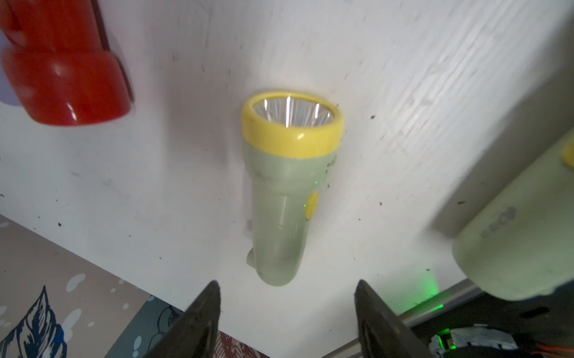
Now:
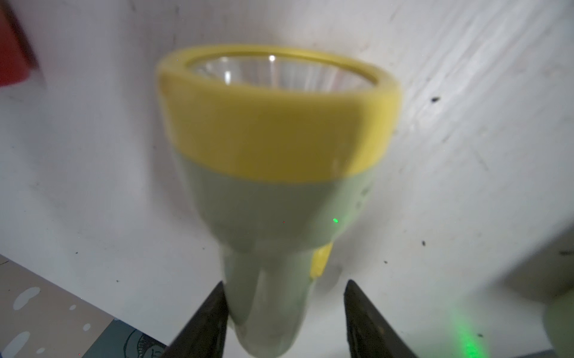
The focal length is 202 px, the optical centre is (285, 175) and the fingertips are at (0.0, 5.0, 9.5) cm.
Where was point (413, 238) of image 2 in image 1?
[374, 201]
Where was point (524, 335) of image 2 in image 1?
[450, 266]
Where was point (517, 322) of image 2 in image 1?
[446, 255]
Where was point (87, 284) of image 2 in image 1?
[133, 264]
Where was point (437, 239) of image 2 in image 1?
[388, 200]
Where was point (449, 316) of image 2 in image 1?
[405, 257]
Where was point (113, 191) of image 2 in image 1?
[172, 182]
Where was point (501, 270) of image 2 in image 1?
[428, 218]
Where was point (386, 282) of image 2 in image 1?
[361, 234]
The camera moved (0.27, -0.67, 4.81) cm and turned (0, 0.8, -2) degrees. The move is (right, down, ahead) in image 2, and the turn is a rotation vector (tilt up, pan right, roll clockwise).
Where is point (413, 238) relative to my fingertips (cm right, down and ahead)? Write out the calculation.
Same point in image 1: (374, 201)
Lens distortion: small
Without the rotation = (374, 201) rotated by (0, -0.8, 2) degrees = (370, 204)
Shift in x = 370 − 413 = -43 px
Pixels from centre = 370 − 285 = 85 px
Depth = (focal length × move right − pixels from centre × move ahead) / shift = (202 × 0.27 − 85 × 4.81) / (-43) = (54.54 − 408.85) / (-43) = -354.31 / (-43) = 8.2 cm
Right of the camera ≈ 5.2 cm
Down from the camera ≈ 2.4 cm
From the fingertips = (right, down, depth) − fingertips = (5.2, 2.4, 8.2) − (0.0, 5.0, 9.5) = (5.2, -2.6, -1.3) cm
Between the fingers? no
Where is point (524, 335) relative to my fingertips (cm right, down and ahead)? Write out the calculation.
Same point in image 1: (450, 266)
Lens distortion: small
Without the rotation = (450, 266) rotated by (0, -0.8, 2) degrees = (442, 271)
Shift in x = 442 − 524 = -82 px
Pixels from centre = 442 − 285 = 157 px
Depth = (focal length × move right − pixels from centre × move ahead) / shift = (202 × 0.27 − 157 × 4.81) / (-82) = (54.54 − 755.17) / (-82) = -700.63 / (-82) = 8.5 cm
Right of the camera ≈ 10.1 cm
Down from the camera ≈ 6.4 cm
From the fingertips = (right, down, depth) − fingertips = (10.1, 6.4, 8.5) − (0.0, 5.0, 9.5) = (10.1, 1.4, -1.0) cm
Between the fingers? no
